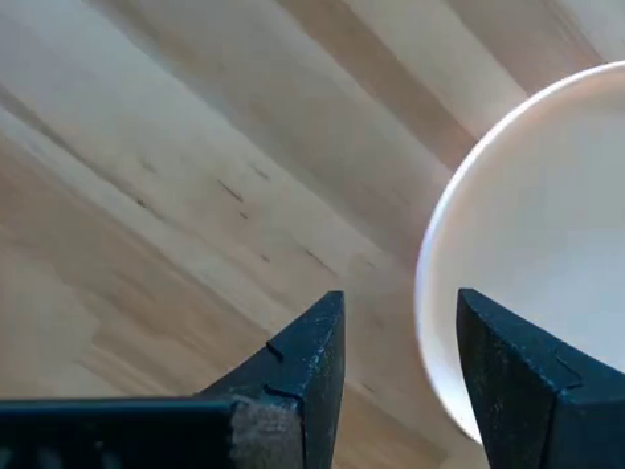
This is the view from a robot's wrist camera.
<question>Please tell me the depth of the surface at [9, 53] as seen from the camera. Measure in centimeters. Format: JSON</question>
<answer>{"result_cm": 16.0}</answer>
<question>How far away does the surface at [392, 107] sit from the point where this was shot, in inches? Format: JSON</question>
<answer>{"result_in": 6.6}</answer>
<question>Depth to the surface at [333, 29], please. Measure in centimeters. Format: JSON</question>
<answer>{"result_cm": 16.1}</answer>
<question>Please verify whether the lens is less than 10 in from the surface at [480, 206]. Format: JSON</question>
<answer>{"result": true}</answer>
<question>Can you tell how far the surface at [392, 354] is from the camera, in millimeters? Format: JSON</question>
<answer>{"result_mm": 195}</answer>
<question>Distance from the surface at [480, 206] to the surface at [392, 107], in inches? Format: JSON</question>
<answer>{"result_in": 2.2}</answer>
